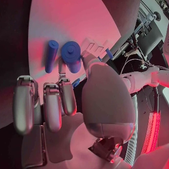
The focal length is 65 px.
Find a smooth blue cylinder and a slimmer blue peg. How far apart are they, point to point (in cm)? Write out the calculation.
Smooth blue cylinder: at (71, 56), depth ~ 11.1 cm
Slimmer blue peg: at (51, 55), depth ~ 8.4 cm
Gap in the image plane ~ 2.7 cm
Depth gap = 11.1 - 8.4 = 2.7 cm
Total distance = sqrt(gap in the image plane**2 + depth gap**2) = sqrt(2.7**2 + 2.7**2) = 3.8 cm
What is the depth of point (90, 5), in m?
0.072
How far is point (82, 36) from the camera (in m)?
0.114
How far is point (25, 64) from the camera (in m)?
0.085
